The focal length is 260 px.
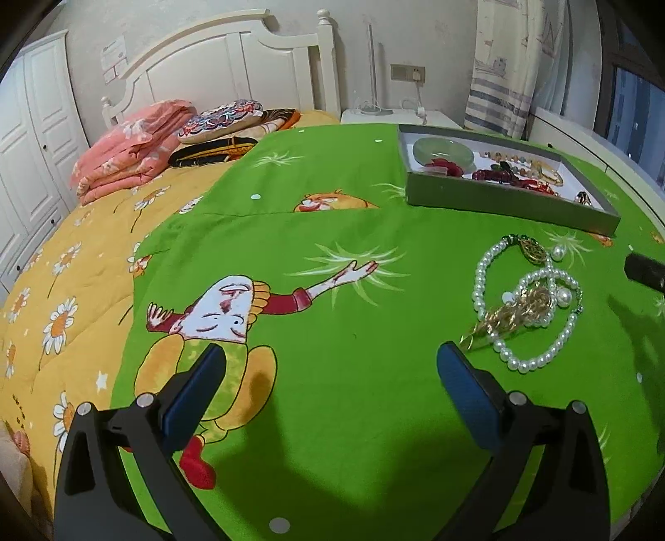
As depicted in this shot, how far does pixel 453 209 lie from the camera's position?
212mm

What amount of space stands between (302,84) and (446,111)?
0.752 metres

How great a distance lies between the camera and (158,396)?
0.214 feet

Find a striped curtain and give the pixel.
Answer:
(502, 63)

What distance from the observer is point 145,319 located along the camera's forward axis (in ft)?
0.528

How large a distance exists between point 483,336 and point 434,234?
92 millimetres

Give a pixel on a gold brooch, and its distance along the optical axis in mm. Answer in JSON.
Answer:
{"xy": [511, 316], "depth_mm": 132}

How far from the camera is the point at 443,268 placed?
169 millimetres

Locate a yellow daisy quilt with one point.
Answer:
[83, 271]

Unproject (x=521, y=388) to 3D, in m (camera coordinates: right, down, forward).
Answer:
(0.108, 0.065, 0.105)

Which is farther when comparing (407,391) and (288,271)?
(288,271)

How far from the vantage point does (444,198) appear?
0.205 metres

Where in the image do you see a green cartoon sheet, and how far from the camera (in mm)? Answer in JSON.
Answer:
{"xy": [333, 233], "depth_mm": 201}

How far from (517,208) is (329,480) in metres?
0.258

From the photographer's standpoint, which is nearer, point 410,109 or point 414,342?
point 414,342

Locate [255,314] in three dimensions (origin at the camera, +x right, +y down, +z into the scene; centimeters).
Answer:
(-4.9, 2.6, 15.8)

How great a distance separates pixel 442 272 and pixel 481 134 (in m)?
0.275

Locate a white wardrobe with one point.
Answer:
(33, 125)

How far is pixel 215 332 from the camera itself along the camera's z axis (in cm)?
15.2

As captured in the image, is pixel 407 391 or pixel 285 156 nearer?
pixel 407 391

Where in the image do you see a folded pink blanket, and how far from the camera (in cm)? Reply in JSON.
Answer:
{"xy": [129, 150], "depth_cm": 75.5}

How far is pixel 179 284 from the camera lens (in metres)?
0.182

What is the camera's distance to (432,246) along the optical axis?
0.183m
